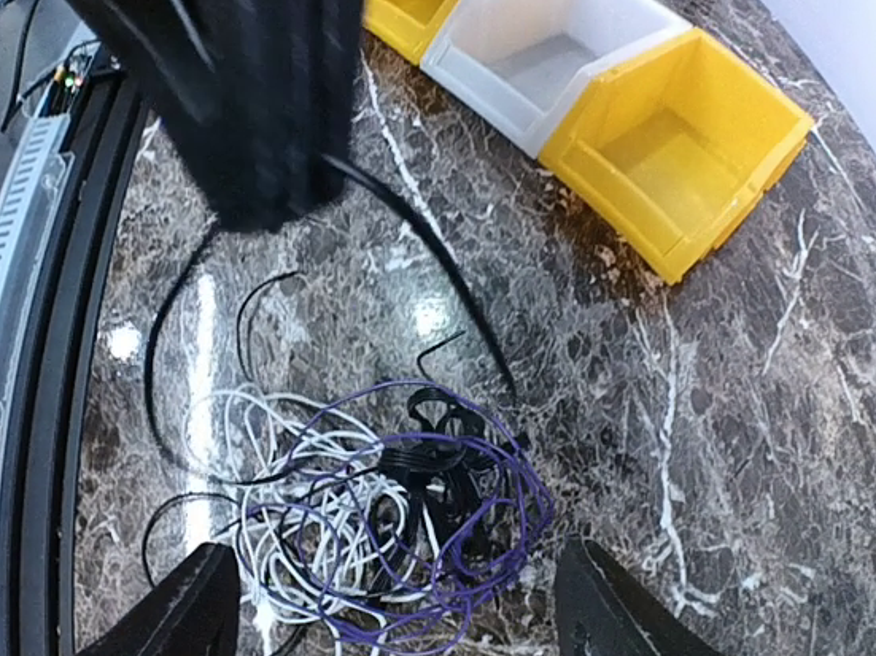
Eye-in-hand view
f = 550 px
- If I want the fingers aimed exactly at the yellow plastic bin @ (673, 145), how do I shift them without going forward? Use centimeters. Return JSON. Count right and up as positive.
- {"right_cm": 21.8, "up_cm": 3.1}
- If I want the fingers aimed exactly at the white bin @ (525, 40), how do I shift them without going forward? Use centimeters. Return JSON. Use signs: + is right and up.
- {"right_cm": 11.0, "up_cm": 10.3}
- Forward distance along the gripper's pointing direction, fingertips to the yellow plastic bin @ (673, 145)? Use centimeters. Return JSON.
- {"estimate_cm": 33.5}
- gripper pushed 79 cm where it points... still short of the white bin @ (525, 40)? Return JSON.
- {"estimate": false}
